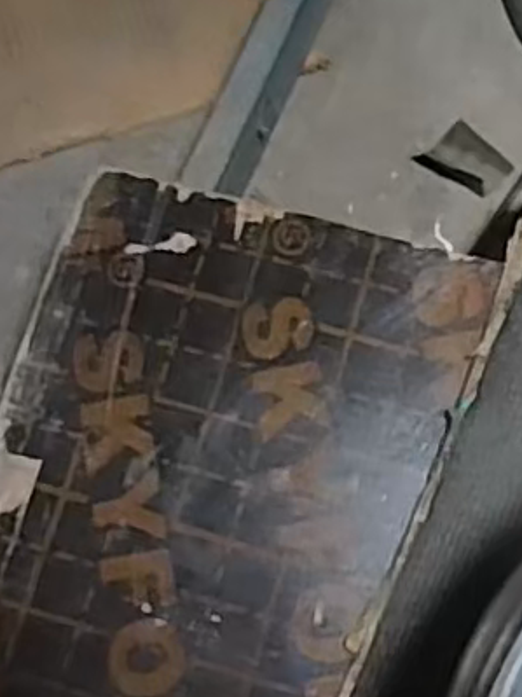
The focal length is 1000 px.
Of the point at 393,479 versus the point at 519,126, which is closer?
the point at 393,479

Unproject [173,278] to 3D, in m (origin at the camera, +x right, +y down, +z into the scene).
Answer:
(-0.050, -0.040, 0.585)

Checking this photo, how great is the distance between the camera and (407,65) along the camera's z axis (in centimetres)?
79.1

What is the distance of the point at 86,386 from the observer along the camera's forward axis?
1.882 feet

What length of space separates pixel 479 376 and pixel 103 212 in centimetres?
24.0

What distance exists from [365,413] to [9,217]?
0.376 meters

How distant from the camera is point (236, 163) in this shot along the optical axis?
65.2 cm

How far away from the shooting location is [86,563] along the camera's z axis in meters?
0.549

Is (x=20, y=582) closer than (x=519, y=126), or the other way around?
(x=20, y=582)

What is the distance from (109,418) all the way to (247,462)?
0.082 meters

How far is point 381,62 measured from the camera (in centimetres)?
79.3

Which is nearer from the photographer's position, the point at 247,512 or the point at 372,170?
the point at 247,512

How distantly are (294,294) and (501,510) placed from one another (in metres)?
0.167

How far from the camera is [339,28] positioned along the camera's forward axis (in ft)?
2.624

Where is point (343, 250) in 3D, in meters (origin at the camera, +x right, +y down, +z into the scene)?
(0.047, -0.056, 0.576)

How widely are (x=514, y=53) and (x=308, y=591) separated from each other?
1.560ft

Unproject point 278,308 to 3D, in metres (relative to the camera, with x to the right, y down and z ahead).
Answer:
(0.010, -0.023, 0.571)

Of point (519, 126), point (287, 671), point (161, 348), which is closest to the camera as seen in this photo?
point (287, 671)

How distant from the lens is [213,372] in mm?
567

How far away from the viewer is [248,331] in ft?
1.870

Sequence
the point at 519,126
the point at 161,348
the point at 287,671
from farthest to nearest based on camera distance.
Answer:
the point at 519,126 > the point at 161,348 > the point at 287,671

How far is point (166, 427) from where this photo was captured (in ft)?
1.852
